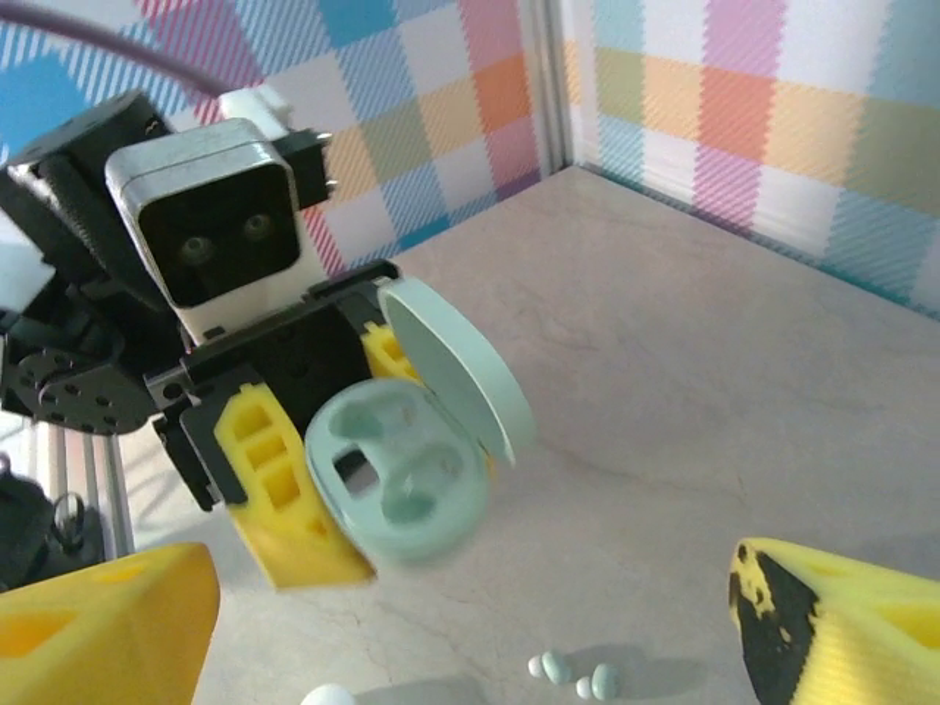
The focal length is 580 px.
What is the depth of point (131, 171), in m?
0.142
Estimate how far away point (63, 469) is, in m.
0.620
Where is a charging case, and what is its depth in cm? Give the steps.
Position in the image: (400, 447)
Edge pixels: (347, 534), (478, 330)
Size in the image = √((478 - 347)² + (534 - 330)²) = 242 px
Real size ≈ 5.8 cm
Depth = focal length × real size / size in the image = 580 × 5.8 / 242 = 13.9 cm
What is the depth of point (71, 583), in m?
0.076
